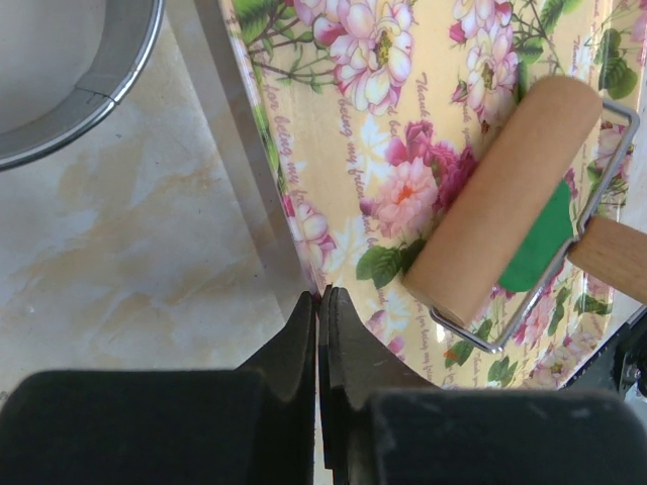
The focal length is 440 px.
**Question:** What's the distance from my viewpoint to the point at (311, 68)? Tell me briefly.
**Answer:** 13.0 centimetres, roughly.

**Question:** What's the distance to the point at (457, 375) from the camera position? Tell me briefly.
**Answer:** Estimated at 23.4 centimetres.

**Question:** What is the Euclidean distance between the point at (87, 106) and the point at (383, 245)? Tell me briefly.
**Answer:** I get 11.6 centimetres.

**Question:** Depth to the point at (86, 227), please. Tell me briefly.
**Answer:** Depth: 11.1 centimetres.

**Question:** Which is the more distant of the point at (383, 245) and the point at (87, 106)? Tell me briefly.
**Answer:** It would be the point at (383, 245).

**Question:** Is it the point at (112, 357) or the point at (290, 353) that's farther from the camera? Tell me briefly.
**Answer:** The point at (112, 357), I'd say.

